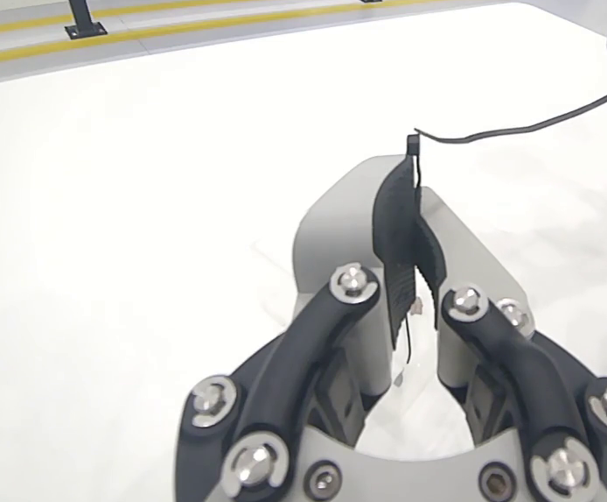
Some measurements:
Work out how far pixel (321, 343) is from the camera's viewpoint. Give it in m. 0.083 m
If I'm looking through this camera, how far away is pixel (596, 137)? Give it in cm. 32.6 cm
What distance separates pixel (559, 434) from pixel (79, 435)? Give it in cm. 18.5 cm
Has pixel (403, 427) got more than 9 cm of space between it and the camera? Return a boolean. True
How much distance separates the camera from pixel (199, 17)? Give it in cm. 215.1 cm
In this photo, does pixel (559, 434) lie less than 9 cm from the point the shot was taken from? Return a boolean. True
